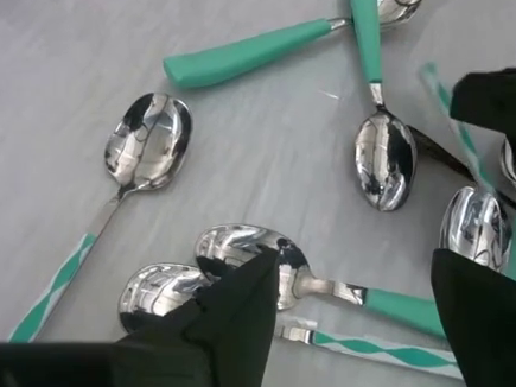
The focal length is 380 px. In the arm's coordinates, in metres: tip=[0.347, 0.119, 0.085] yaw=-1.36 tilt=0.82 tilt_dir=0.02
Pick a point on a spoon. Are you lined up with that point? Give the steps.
Spoon: at (147, 141)
Going straight down, the gripper lands at: (303, 309)
Offset right in the image ≈ -0.081 m
Offset up in the image ≈ 0.072 m
Image right, in the arm's axes = (cos(yaw), sin(yaw)) = (cos(-1.36), sin(-1.36)) = (0.209, -0.978)
Image up, in the arm's axes = (-sin(yaw), cos(yaw)) = (0.978, 0.209)
Move = offset right × image right + offset up × image up = -0.081 × (0.209, -0.978) + 0.072 × (0.978, 0.209) = (0.053, 0.094) m
Target = tip + move = (0.347, 0.119) + (0.053, 0.094) = (0.400, 0.213) m
Distance to move = √(0.053² + 0.094²) = 0.108 m
Lined up (within 0.02 m)? 0.108 ≥ 0.02, so no
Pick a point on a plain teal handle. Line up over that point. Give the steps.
Plain teal handle: at (209, 67)
Going straight down, the gripper lands at: (303, 309)
Offset right in the image ≈ -0.059 m
Offset up in the image ≈ 0.126 m
Image right, in the arm's axes = (cos(yaw), sin(yaw)) = (cos(-1.36), sin(-1.36)) = (0.209, -0.978)
Image up, in the arm's axes = (-sin(yaw), cos(yaw)) = (0.978, 0.209)
Move = offset right × image right + offset up × image up = -0.059 × (0.209, -0.978) + 0.126 × (0.978, 0.209) = (0.111, 0.084) m
Target = tip + move = (0.347, 0.119) + (0.111, 0.084) = (0.458, 0.203) m
Distance to move = √(0.111² + 0.084²) = 0.139 m
Already lined up (within 0.02 m)? 0.139 ≥ 0.02, so no
